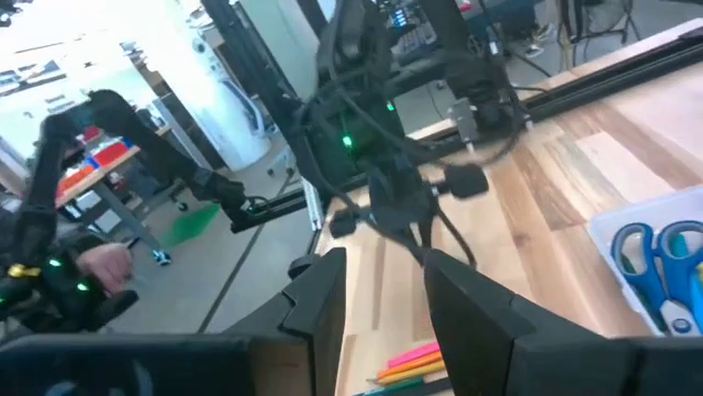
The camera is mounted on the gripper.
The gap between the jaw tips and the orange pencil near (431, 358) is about 0.298 m.
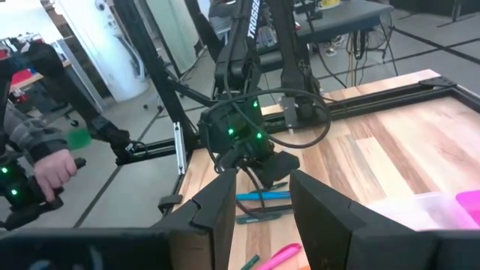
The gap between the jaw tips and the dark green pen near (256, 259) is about 0.358 m.
